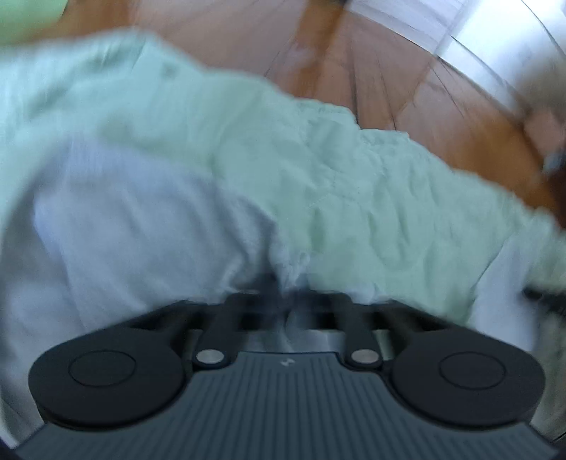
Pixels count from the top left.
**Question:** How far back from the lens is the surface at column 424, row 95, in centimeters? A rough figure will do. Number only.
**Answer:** 51

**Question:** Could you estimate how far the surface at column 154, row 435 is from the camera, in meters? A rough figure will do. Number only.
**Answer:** 0.03

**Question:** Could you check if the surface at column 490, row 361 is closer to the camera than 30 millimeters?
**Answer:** no

